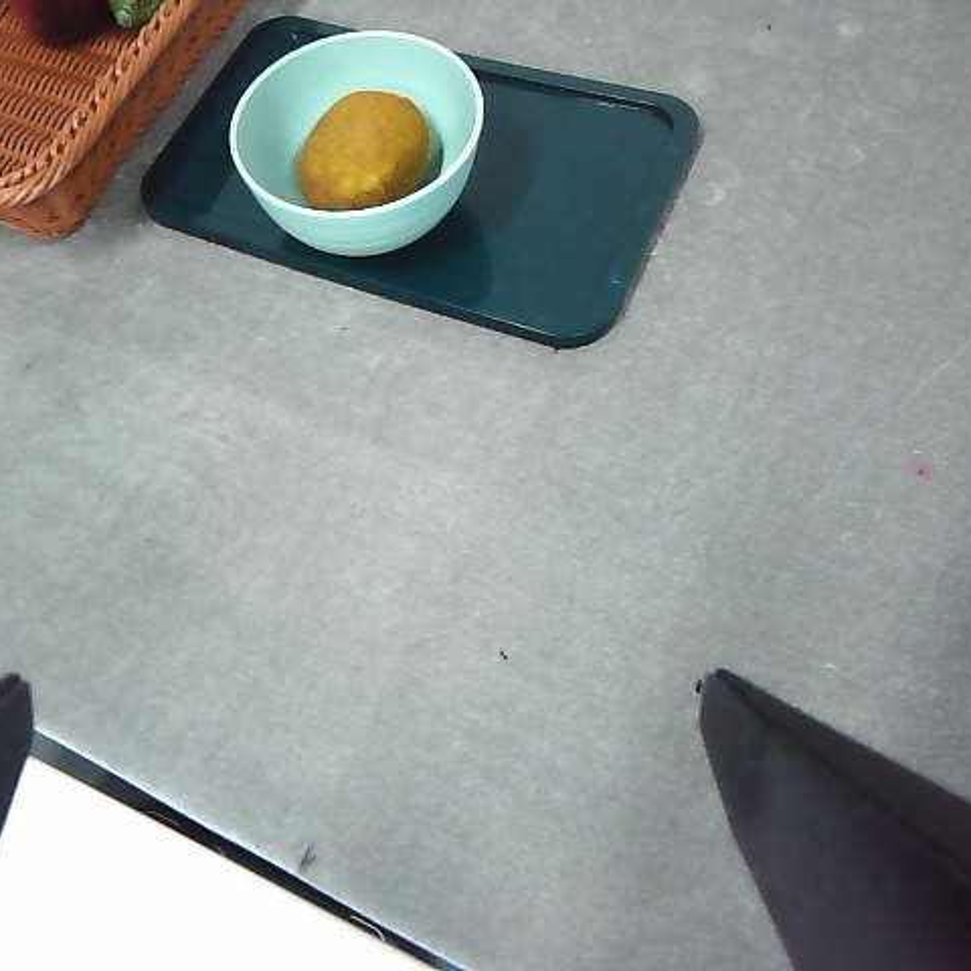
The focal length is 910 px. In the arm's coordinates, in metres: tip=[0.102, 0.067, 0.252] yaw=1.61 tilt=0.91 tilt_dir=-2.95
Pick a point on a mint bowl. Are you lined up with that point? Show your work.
Mint bowl: pixel (266, 181)
Where the gripper would land if lowered straight down: (490, 893)
Gap right in the image ~ -0.084 m
Gap up in the image ~ 0.312 m
Image right, in the arm's axes = (cos(yaw), sin(yaw)) = (cos(1.61), sin(1.61)) = (-0.039, 0.999)
Image up, in the arm's axes = (-sin(yaw), cos(yaw)) = (-0.999, -0.039)
Move = gap right * image right + gap up * image up = -0.084 * (-0.039, 0.999) + 0.312 * (-0.999, -0.039) = (-0.308, -0.096) m
Goal = tip + move = (0.102, 0.067) + (-0.308, -0.096) = (-0.206, -0.029) m
Distance to move = sqrt((-0.308)**2 + (-0.096)**2) = 0.323 m
Lined up (within 0.02 m)? 0.323 >= 0.02, so no
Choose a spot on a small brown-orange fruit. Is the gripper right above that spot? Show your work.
Small brown-orange fruit: pixel (367, 150)
Where the gripper would land if lowered straight down: (490, 893)
Gap right in the image ~ -0.034 m
Gap up in the image ~ 0.317 m
Image right, in the arm's axes = (cos(yaw), sin(yaw)) = (cos(1.61), sin(1.61)) = (-0.039, 0.999)
Image up, in the arm's axes = (-sin(yaw), cos(yaw)) = (-0.999, -0.039)
Move = gap right * image right + gap up * image up = -0.034 * (-0.039, 0.999) + 0.317 * (-0.999, -0.039) = (-0.315, -0.046) m
Goal = tip + move = (0.102, 0.067) + (-0.315, -0.046) = (-0.213, 0.021) m
Distance to move = sqrt((-0.315)**2 + (-0.046)**2) = 0.318 m
Lined up (within 0.02 m)? 0.318 >= 0.02, so no
